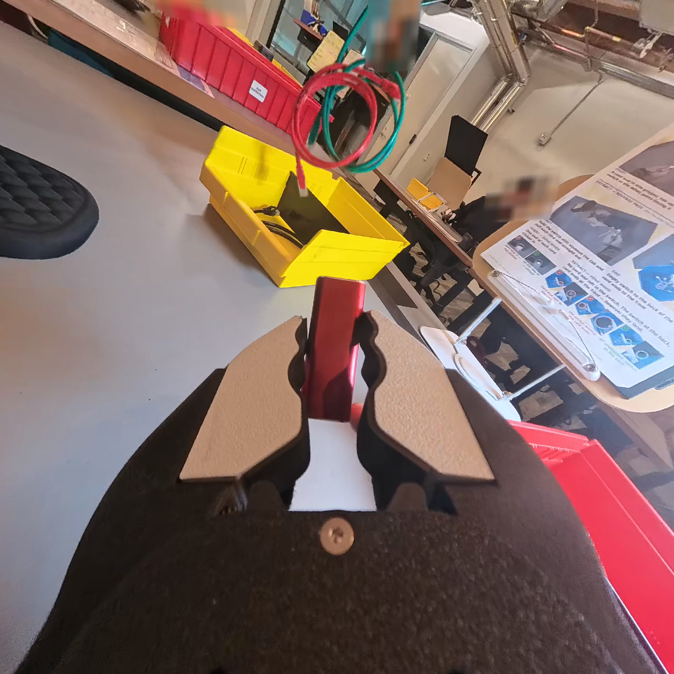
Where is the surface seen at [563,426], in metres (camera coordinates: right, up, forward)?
(1.162, -0.457, 1.448)

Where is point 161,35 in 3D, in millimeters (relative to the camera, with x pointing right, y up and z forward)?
(-433, 744, 697)

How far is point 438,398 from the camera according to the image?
82mm

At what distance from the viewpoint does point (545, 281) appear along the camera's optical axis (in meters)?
0.446

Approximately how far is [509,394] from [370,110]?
0.519m

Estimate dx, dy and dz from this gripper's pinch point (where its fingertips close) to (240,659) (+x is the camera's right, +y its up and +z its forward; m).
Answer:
(-0.012, -0.051, -0.107)

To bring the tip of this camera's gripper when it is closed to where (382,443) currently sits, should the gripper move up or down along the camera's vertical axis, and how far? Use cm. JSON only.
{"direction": "down", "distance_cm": 3.5}

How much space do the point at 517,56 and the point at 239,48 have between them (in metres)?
4.964

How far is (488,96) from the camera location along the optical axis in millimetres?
4491

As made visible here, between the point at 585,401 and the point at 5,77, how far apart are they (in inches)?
67.56

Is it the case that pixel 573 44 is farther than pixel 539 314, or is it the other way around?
pixel 573 44

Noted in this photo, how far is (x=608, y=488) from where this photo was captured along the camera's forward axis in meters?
0.357

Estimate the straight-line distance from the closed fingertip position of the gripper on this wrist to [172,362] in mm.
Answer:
158

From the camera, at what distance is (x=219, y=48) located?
2.069 feet

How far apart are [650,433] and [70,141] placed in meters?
2.160

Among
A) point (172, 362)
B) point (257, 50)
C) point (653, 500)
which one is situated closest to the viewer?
point (172, 362)

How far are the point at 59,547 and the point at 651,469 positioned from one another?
214.0 centimetres

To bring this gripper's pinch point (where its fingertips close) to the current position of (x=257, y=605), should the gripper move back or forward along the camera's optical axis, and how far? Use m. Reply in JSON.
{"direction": "back", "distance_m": 0.102}

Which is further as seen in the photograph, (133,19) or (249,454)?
(133,19)

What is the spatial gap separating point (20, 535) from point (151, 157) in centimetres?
47.4

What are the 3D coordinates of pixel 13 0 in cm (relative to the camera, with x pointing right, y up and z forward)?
(-48.6, 50.5, 42.5)

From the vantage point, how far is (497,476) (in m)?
0.062

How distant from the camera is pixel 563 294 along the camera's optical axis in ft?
1.411

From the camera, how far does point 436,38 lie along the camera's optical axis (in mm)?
4557

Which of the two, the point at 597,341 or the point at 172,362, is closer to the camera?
the point at 172,362

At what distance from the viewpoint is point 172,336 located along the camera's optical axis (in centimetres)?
24.3

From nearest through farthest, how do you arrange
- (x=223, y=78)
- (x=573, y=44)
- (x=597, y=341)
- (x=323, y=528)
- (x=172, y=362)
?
(x=323, y=528)
(x=172, y=362)
(x=597, y=341)
(x=223, y=78)
(x=573, y=44)
